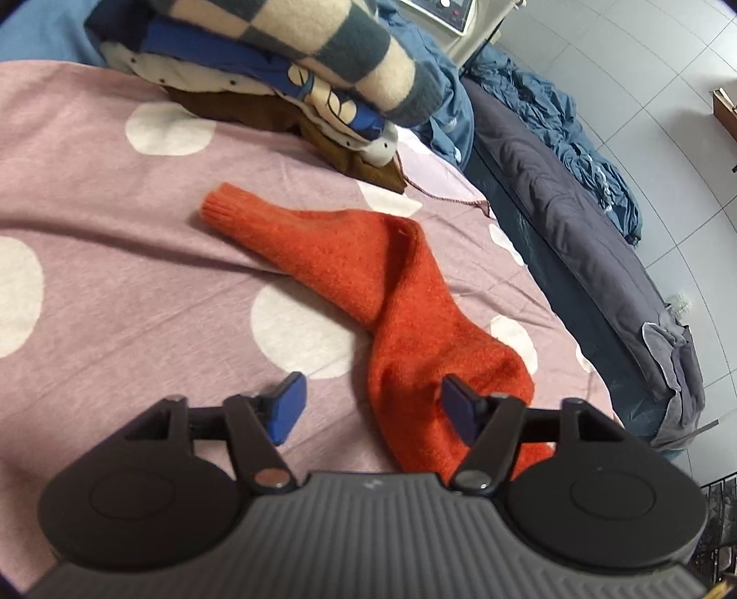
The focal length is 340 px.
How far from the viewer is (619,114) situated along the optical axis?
3.653 feet

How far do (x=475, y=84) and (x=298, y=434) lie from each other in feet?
4.065

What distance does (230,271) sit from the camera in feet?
0.620

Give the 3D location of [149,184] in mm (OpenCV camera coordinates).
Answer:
(-142, -71, 176)

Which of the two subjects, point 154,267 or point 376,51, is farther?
point 376,51

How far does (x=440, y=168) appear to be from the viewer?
1.279ft

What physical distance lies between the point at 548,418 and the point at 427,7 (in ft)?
2.695

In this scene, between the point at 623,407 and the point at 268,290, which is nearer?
the point at 268,290

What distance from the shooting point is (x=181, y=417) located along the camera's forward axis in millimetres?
81

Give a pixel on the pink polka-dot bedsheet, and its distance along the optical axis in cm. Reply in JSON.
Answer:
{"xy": [115, 258], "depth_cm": 14.8}

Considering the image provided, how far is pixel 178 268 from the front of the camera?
17.0 centimetres

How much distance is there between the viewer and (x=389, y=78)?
0.739 ft

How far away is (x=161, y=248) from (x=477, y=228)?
1.074 ft

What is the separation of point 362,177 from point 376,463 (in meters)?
0.229

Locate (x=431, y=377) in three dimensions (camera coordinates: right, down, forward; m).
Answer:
(0.034, 0.046, 0.187)

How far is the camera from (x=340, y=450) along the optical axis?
170mm

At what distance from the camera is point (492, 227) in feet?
1.353

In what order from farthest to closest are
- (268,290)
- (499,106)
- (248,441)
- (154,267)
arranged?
(499,106), (268,290), (154,267), (248,441)
